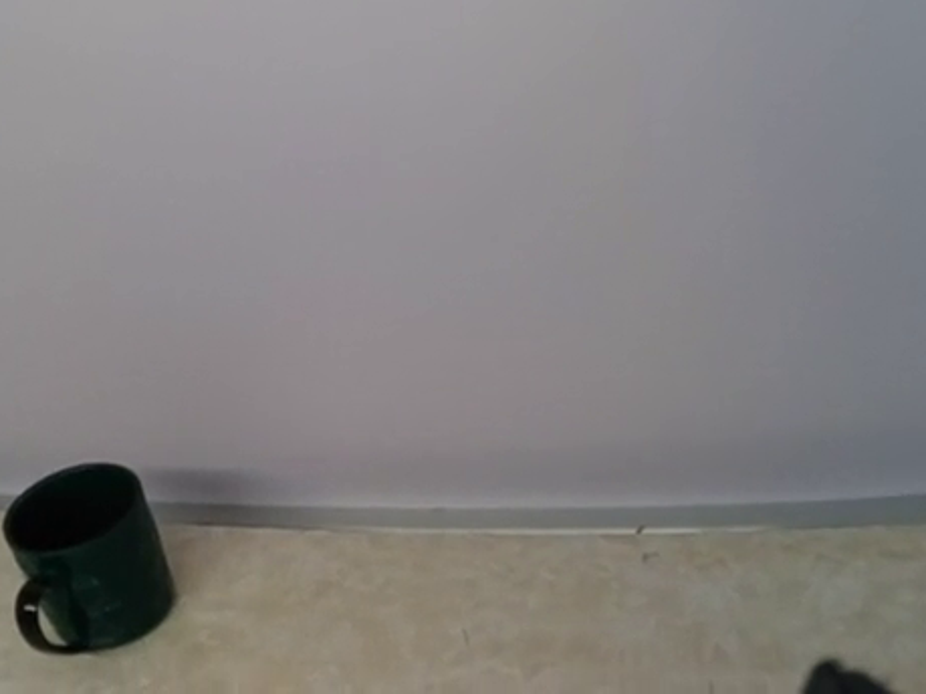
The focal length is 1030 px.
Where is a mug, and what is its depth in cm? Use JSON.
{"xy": [109, 584], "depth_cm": 57.6}
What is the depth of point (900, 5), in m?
0.473
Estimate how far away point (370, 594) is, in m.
0.600
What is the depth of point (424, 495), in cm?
67.9
